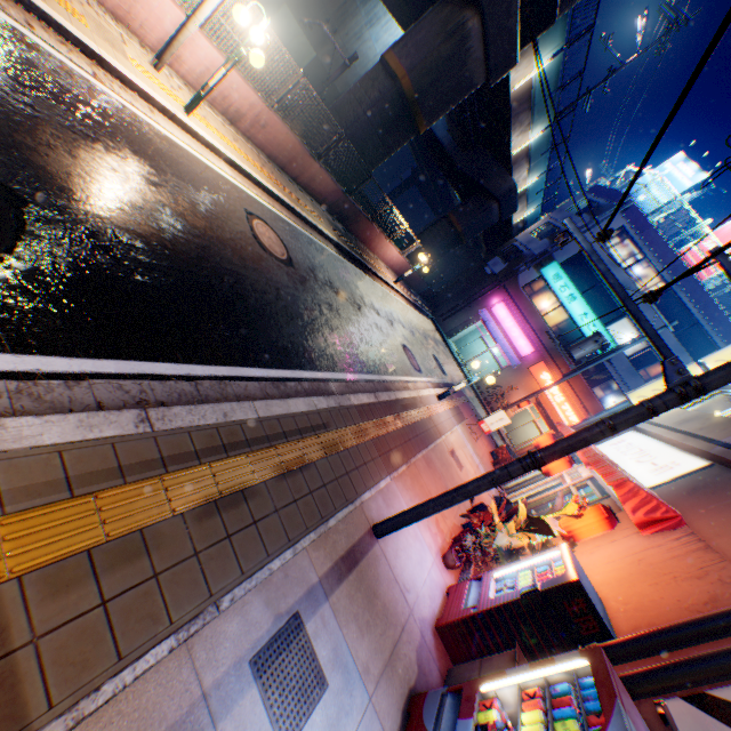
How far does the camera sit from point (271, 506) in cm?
377

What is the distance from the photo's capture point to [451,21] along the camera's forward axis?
40.4 feet

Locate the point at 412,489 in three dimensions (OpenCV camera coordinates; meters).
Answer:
(0.93, 2.43, 7.16)

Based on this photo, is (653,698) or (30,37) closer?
(653,698)

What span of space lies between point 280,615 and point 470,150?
2865cm

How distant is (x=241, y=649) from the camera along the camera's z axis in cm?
275

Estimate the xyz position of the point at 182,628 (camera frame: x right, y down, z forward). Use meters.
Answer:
(-1.25, 1.79, 2.48)

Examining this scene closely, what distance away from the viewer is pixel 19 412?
253cm

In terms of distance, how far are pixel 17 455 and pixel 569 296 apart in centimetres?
3040

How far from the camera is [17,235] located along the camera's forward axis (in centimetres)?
322

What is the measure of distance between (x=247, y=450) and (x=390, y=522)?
235cm

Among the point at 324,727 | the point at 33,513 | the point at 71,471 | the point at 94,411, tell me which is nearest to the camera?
the point at 33,513

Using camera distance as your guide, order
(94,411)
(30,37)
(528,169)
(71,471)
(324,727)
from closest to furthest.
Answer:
(71,471)
(94,411)
(324,727)
(30,37)
(528,169)

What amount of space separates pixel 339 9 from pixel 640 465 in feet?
80.3

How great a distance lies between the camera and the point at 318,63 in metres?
20.7

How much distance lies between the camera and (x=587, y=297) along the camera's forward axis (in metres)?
27.0

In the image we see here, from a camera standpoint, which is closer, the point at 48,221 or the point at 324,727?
the point at 324,727

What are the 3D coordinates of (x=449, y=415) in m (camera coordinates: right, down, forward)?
(3.23, 1.91, 14.07)

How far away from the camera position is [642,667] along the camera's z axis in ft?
11.6

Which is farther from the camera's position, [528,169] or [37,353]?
[528,169]

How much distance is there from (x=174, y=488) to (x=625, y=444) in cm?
1425

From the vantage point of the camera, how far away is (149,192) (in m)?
5.30

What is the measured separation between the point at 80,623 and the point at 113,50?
848 centimetres
